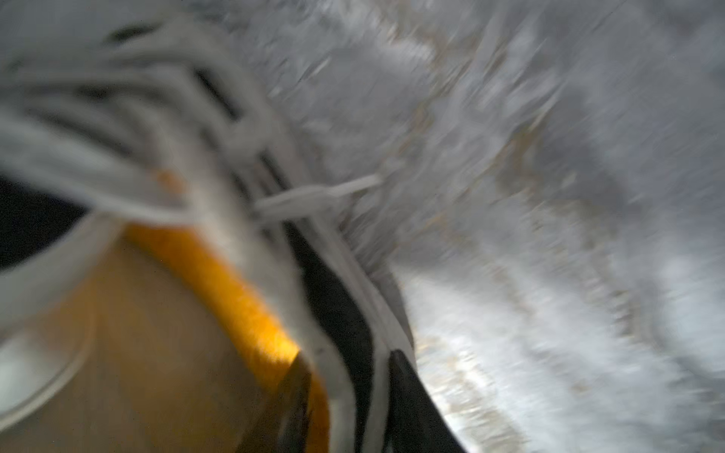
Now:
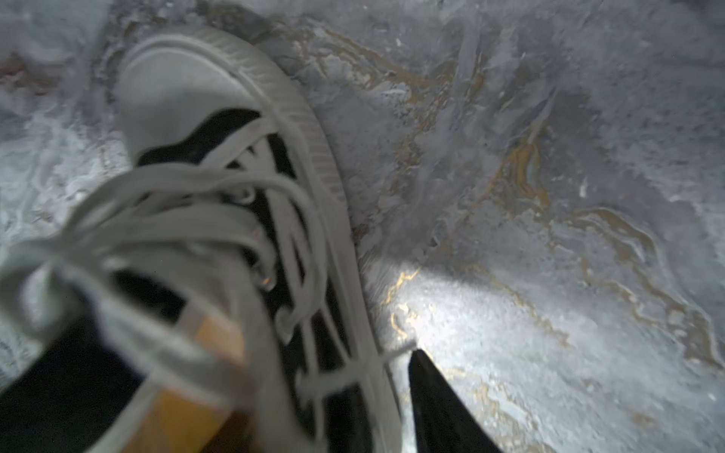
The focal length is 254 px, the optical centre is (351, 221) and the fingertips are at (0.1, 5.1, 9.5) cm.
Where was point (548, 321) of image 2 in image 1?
[522, 296]
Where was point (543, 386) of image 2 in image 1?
[505, 357]
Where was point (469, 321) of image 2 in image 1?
[451, 293]
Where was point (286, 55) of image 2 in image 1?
out of view
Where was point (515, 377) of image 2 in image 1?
[482, 349]
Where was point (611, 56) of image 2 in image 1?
[615, 60]
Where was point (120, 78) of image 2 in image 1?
out of view
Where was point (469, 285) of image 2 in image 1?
[456, 259]
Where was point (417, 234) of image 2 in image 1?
[417, 201]
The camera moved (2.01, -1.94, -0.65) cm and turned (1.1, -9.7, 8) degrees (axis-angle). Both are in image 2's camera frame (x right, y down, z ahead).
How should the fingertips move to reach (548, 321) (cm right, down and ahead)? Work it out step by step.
Match in image 1: (522, 296)
Lens distortion: small
Without the rotation = (522, 296) rotated by (-1.1, 9.7, -8) degrees = (606, 281)
Disparity in x = 606 - 548 = 58 px
Pixels from centre = 606 - 351 = 255 px
Depth = (focal length · move right - pixels from centre · move ahead) / disparity = (254 · 2.01 - 255 · (-0.65)) / 58 = (510.54 - (-165.75)) / 58 = 676.29 / 58 = 11.7 cm
Right of the camera ≈ 9.1 cm
Down from the camera ≈ 4.3 cm
Offset = (right, down, depth) - fingertips = (9.1, 4.3, 11.7) - (0.1, 5.1, 9.5) = (9.0, -0.8, 2.2) cm
Between the fingers? no
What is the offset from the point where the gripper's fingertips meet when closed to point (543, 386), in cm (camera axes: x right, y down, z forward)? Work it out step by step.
Match in image 1: (505, 357)
Lens distortion: small
Without the rotation = (505, 357) rotated by (-1.1, 9.7, -8) degrees = (595, 353)
Disparity in x = 595 - 543 = 52 px
Pixels from centre = 595 - 351 = 244 px
Depth = (focal length · move right - pixels from centre · move ahead) / disparity = (254 · 2.01 - 244 · (-0.65)) / 52 = (510.54 - (-158.6)) / 52 = 669.14 / 52 = 12.9 cm
Right of the camera ≈ 9.8 cm
Down from the camera ≈ 7.8 cm
Offset = (right, down, depth) - fingertips = (9.8, 7.8, 12.9) - (0.1, 5.1, 9.5) = (9.7, 2.7, 3.4) cm
Between the fingers? no
